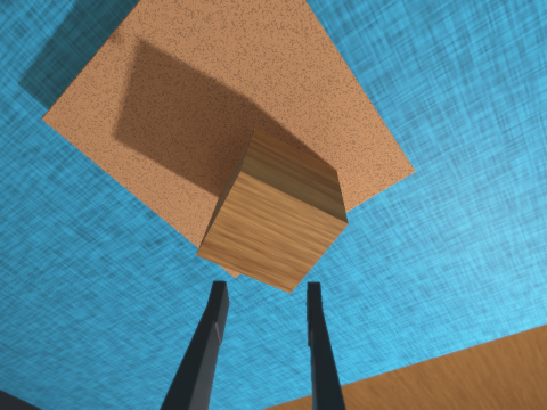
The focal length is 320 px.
which nearer point (285, 35) or point (245, 310): point (285, 35)
the box at (211, 98) depth (cm): 19
point (152, 111) / the box at (211, 98) distance (cm): 4
the block at (275, 214) z-depth (cm): 16
straight-line distance the block at (275, 214) to point (465, 71) (cm): 15
